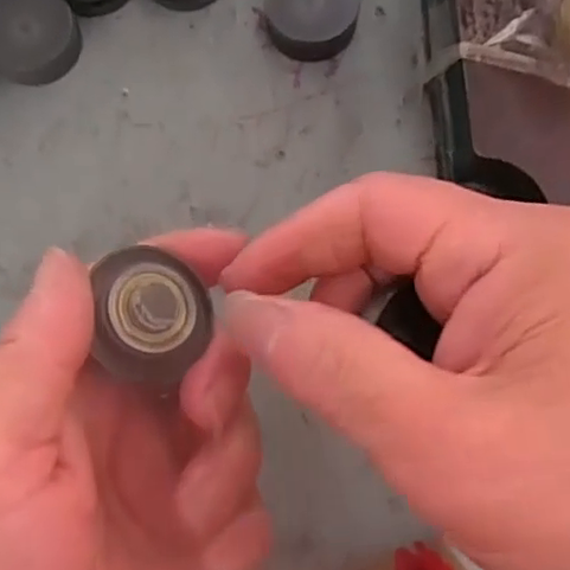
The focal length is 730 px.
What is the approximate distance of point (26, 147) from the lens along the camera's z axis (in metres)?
0.250

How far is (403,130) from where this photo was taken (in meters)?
0.253

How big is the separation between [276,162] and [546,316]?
135mm

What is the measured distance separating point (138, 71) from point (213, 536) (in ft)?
0.548

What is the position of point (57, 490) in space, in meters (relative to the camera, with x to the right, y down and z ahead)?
(-0.046, 0.042, 0.149)

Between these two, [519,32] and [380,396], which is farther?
[519,32]

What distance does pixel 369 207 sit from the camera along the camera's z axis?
0.509 ft

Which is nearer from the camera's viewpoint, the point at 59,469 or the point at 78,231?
the point at 59,469

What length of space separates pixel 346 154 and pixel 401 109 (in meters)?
0.026

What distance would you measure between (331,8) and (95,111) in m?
0.091

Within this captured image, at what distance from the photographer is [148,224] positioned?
247mm

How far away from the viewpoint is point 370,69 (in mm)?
257

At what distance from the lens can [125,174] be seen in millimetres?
250

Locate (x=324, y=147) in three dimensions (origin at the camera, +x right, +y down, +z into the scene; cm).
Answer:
(1.4, -4.8, 25.1)

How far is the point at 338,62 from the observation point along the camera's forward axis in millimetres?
258

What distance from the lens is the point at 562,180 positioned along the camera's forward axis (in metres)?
0.221

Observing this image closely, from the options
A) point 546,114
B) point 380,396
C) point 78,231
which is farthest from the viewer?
point 78,231

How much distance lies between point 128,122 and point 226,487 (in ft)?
0.461

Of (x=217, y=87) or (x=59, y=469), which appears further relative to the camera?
(x=217, y=87)

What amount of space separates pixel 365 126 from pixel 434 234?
11.3 cm

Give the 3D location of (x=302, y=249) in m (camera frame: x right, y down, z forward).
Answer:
(0.004, -0.008, 0.164)

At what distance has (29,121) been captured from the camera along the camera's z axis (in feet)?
0.829

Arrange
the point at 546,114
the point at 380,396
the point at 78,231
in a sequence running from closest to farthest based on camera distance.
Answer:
1. the point at 380,396
2. the point at 546,114
3. the point at 78,231
